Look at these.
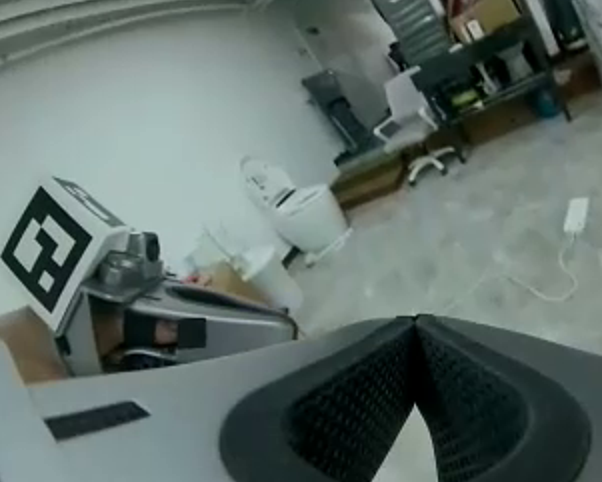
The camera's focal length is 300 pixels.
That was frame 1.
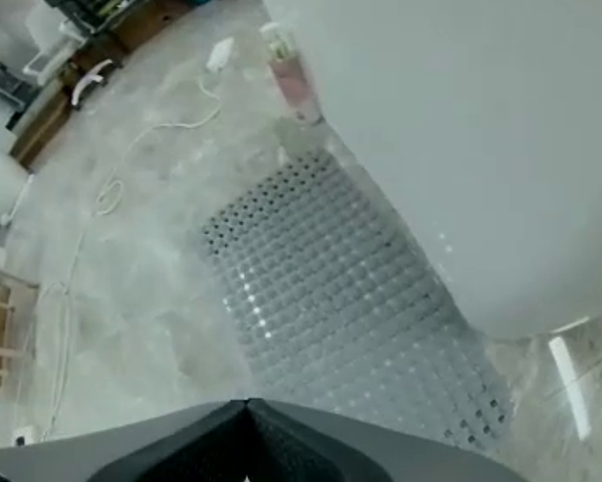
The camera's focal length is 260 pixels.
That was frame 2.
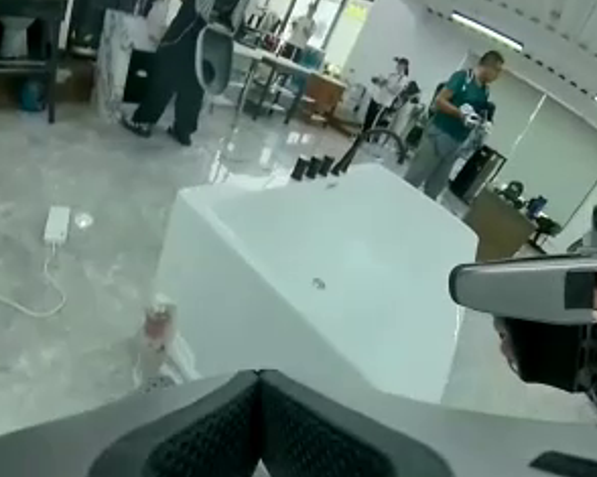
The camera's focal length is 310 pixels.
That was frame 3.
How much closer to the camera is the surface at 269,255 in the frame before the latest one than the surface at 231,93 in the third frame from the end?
242 centimetres
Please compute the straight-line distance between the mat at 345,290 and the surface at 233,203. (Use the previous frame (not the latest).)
about 35 centimetres
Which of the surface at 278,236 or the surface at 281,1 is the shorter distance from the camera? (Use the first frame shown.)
the surface at 278,236
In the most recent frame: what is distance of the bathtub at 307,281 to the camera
about 72 centimetres
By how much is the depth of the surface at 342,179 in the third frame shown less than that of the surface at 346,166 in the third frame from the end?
221 centimetres
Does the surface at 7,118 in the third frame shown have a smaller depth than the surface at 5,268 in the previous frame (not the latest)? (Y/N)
N
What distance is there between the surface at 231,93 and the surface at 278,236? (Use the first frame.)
about 151 centimetres
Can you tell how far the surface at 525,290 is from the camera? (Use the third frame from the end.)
about 103 centimetres
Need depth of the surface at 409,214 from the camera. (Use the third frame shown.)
about 144 centimetres
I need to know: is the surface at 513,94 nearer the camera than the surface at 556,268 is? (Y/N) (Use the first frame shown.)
N
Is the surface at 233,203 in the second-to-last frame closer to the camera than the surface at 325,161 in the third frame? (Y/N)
Y
